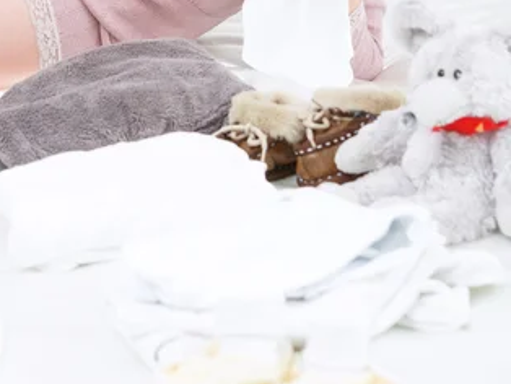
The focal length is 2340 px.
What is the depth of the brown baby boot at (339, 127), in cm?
178.8
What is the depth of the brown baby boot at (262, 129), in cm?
180.1
